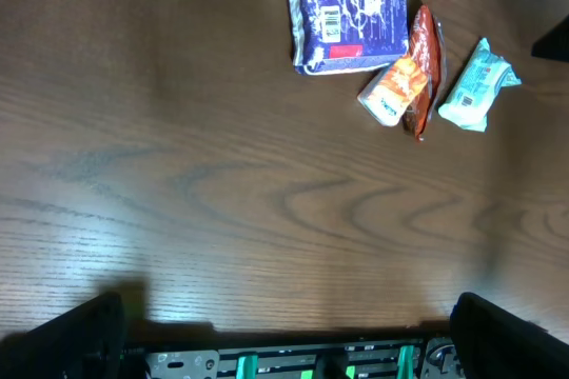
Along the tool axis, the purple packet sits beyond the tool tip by 0.312 m.
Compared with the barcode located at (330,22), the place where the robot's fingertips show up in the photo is lower.
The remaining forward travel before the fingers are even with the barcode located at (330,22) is 0.306 m.
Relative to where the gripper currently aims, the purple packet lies 0.066 m right and 0.063 m up.
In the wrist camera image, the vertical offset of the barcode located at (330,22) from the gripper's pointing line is 0.073 m up.
